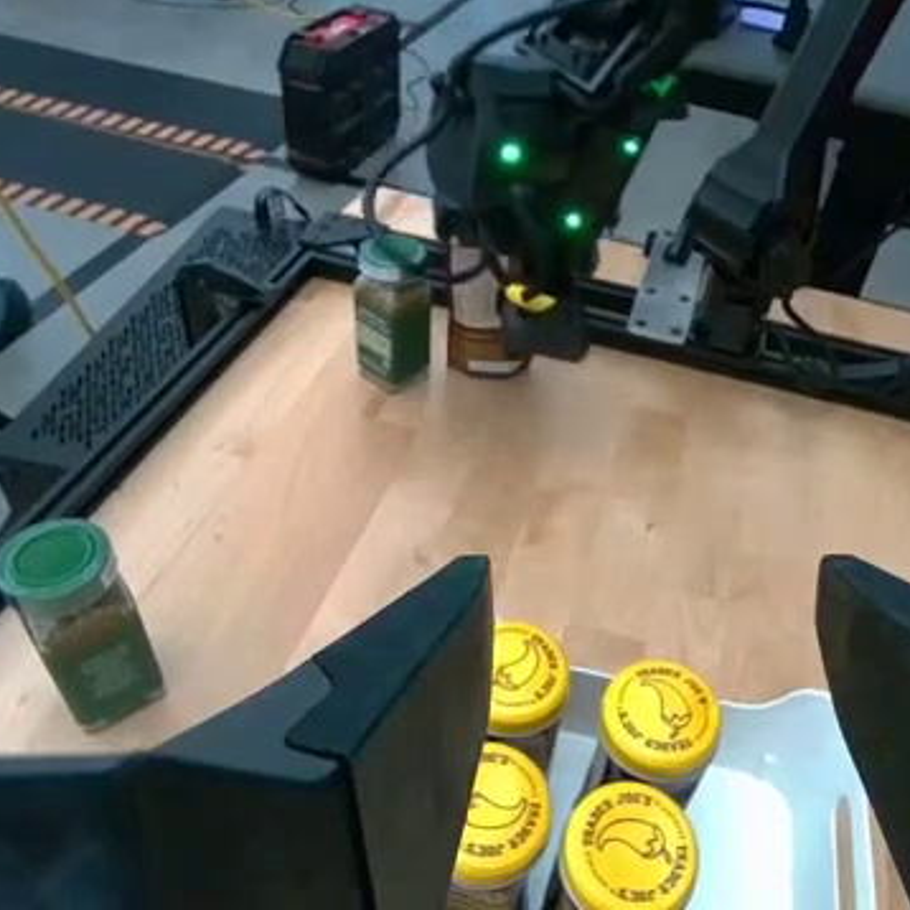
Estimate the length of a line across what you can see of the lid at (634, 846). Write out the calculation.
True span ≈ 4.6 cm
Edge pixels: (565, 846), (695, 846)
Span in the image = 695 - 565 = 130 px
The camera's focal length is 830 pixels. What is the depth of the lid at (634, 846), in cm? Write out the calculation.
Distance from the camera = focal length · true span / span in the image = 830 · 4.6 / 130 = 29.4 cm
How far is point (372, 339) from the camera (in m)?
0.596
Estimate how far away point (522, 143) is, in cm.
43.7
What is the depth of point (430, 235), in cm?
79.3
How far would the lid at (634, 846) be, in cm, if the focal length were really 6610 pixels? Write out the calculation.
Distance from the camera = focal length · true span / span in the image = 6610 · 4.6 / 130 = 233.9 cm
